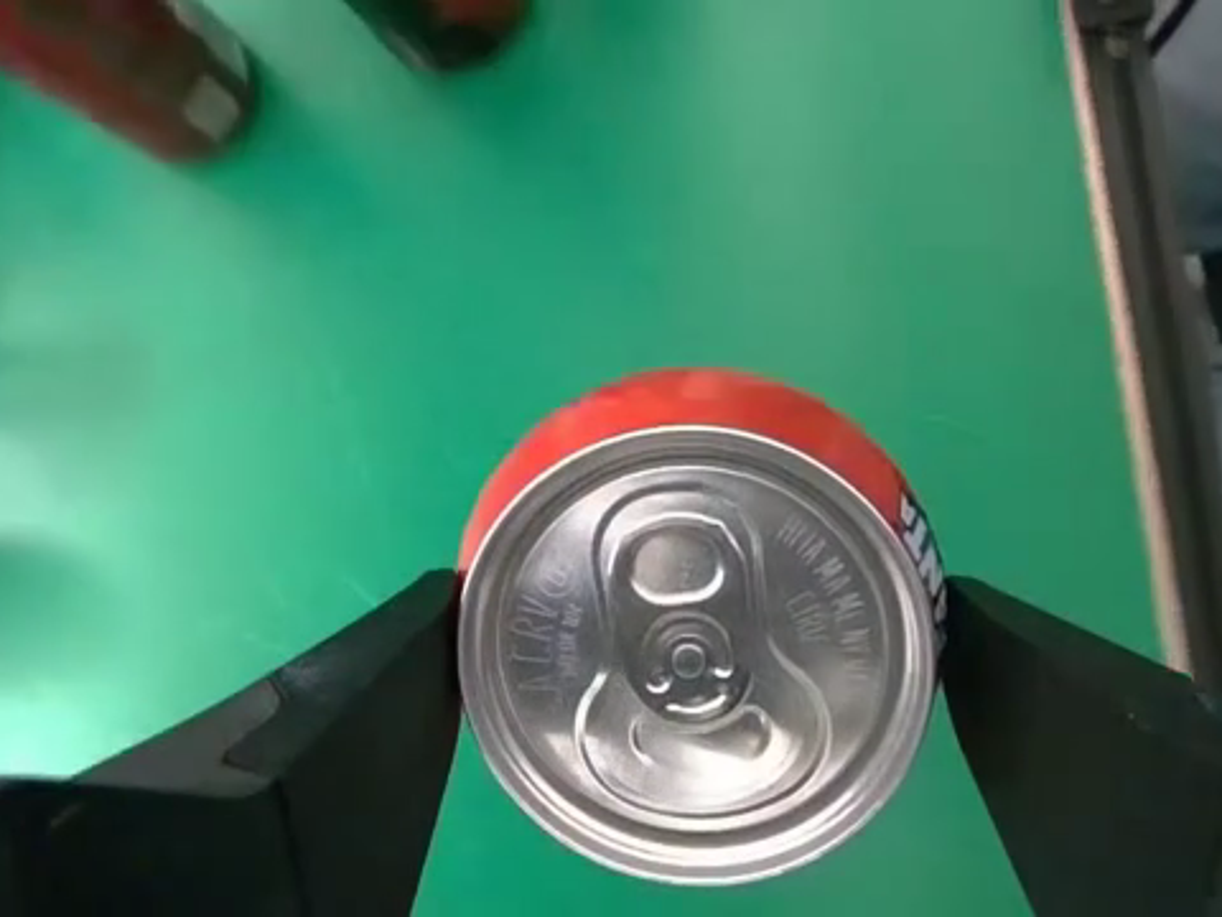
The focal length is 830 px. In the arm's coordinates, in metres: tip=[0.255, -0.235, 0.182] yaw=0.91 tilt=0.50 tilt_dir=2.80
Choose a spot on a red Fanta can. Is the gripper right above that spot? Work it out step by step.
Red Fanta can: at (698, 648)
Going straight down, the gripper lands at: (704, 609)
Error right in the picture ≈ 0.000 m
Error up in the picture ≈ -0.004 m
Picture right, in the arm's axes = (cos(yaw), sin(yaw)) = (cos(0.91), sin(0.91)) = (0.614, 0.790)
Picture up, in the arm's axes = (-sin(yaw), cos(yaw)) = (-0.790, 0.614)
Move = error right × picture right + error up × picture up = 0.000 × (0.614, 0.790) + (-0.004) × (-0.790, 0.614) = (0.003, -0.002) m
Target = tip + move = (0.255, -0.235) + (0.003, -0.002) = (0.258, -0.237) m
Length of the move = √(0.003² + (-0.002)²) = 0.004 m
Lined up (within 0.02 m)? 0.004 < 0.02, so yes
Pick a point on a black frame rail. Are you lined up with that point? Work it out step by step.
Black frame rail: at (1174, 334)
Going straight down, the gripper lands at: (704, 609)
Error right in the picture ≈ 0.140 m
Error up in the picture ≈ 0.079 m
Picture right, in the arm's axes = (cos(yaw), sin(yaw)) = (cos(0.91), sin(0.91)) = (0.614, 0.790)
Picture up, in the arm's axes = (-sin(yaw), cos(yaw)) = (-0.790, 0.614)
Move = error right × picture right + error up × picture up = 0.140 × (0.614, 0.790) + 0.079 × (-0.790, 0.614) = (0.024, 0.159) m
Target = tip + move = (0.255, -0.235) + (0.024, 0.159) = (0.279, -0.076) m
Length of the move = √(0.024² + 0.159²) = 0.161 m
Lined up (within 0.02 m)? 0.161 ≥ 0.02, so no
